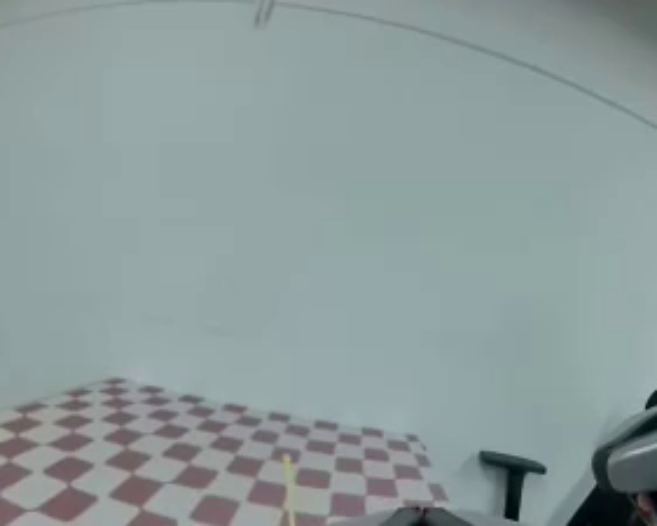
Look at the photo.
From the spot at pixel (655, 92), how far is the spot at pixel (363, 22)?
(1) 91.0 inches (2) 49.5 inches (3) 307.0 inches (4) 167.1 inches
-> (2) 49.5 inches
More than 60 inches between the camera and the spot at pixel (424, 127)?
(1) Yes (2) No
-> (2) No
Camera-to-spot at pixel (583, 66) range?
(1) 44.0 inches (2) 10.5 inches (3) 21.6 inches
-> (1) 44.0 inches
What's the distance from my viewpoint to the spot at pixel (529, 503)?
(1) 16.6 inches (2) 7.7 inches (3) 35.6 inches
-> (3) 35.6 inches
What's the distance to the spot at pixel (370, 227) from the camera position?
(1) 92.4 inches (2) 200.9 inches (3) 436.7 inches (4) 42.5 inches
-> (4) 42.5 inches
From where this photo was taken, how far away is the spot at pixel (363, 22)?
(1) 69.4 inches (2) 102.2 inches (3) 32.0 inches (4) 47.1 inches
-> (4) 47.1 inches
